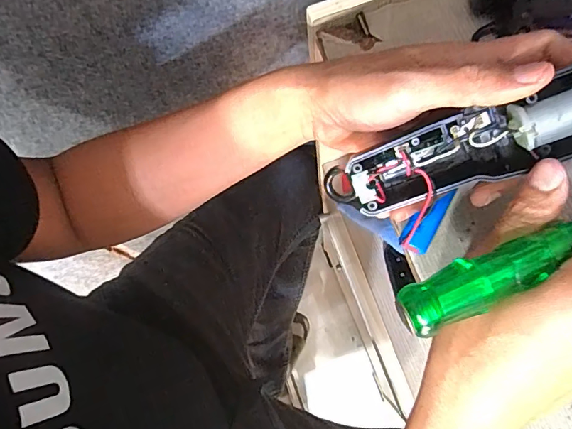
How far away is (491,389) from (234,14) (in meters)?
0.396

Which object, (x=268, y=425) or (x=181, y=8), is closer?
(x=181, y=8)

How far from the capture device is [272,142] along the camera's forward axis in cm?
31.8

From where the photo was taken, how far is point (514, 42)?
24.1 centimetres

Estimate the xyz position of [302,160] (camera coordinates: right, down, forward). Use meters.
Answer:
(0.027, -0.087, 0.736)

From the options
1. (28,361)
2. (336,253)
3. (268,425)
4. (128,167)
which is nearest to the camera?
(28,361)

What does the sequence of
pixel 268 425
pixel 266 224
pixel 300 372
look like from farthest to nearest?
pixel 300 372
pixel 266 224
pixel 268 425

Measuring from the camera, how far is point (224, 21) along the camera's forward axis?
0.454 m

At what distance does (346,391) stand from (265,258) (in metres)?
0.564

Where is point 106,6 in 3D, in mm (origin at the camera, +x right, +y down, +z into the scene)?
(-152, -176, 390)

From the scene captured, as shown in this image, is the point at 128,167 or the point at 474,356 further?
the point at 128,167

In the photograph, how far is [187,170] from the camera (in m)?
0.345

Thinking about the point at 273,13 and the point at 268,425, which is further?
the point at 268,425

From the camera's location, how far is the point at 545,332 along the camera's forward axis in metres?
0.196

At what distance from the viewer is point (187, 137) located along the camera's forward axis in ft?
1.089

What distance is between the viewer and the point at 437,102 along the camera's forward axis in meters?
0.225

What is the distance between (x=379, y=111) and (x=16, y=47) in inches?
13.20

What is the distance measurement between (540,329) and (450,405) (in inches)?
2.30

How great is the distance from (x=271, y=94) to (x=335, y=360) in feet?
3.141

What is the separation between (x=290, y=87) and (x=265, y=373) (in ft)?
2.120

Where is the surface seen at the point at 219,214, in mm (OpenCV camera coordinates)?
(-98, 1, 676)

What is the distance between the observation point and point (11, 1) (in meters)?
0.356

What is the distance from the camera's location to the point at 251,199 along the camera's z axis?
703 mm
